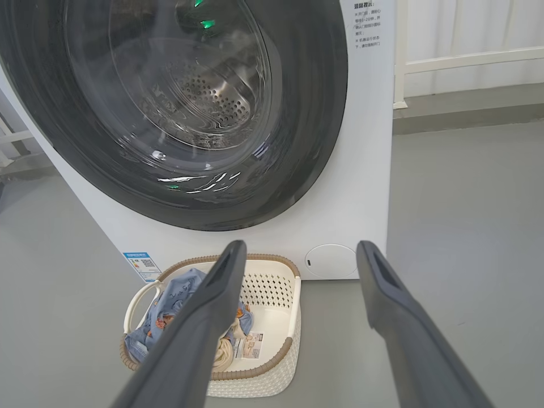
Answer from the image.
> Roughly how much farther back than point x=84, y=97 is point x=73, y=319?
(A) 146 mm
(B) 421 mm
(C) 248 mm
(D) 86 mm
C
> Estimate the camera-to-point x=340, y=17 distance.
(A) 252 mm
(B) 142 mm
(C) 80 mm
A
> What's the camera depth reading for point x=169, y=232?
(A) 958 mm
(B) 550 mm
B
